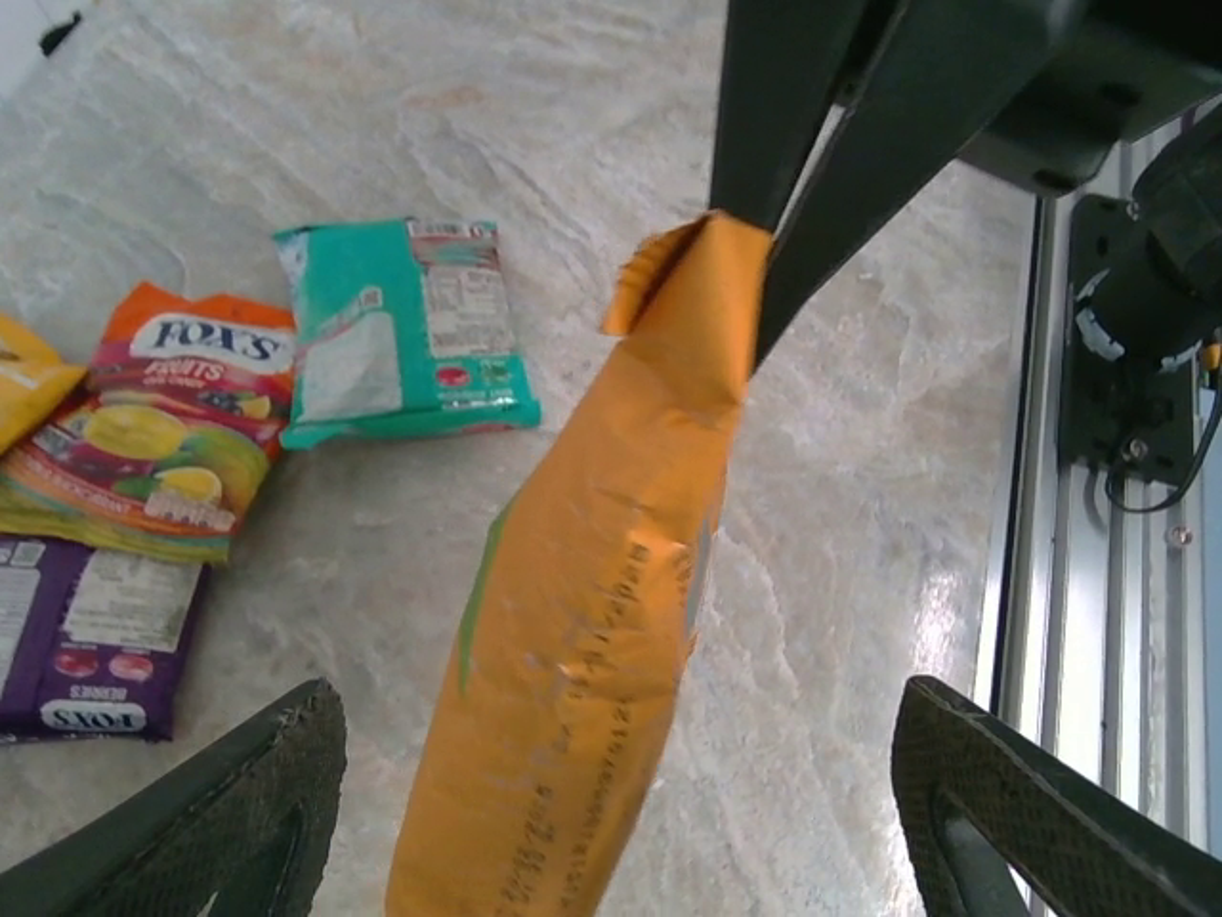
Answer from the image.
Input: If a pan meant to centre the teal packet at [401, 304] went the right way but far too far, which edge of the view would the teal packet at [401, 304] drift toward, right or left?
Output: Right
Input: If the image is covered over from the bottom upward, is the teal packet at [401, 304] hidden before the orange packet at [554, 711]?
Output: No
